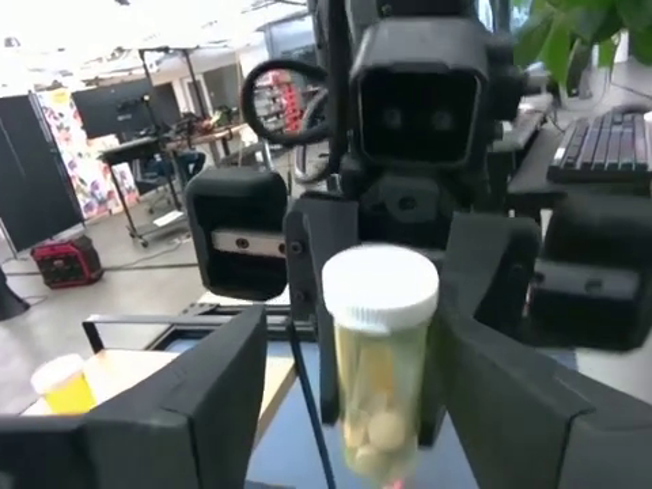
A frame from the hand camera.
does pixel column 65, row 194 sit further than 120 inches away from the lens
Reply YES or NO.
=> YES
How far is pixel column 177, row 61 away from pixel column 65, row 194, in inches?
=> 75.7
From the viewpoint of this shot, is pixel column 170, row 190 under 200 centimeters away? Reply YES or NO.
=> NO
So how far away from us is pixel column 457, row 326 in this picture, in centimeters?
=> 9.3
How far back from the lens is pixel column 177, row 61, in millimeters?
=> 4686
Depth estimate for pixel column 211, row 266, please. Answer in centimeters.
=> 20.4
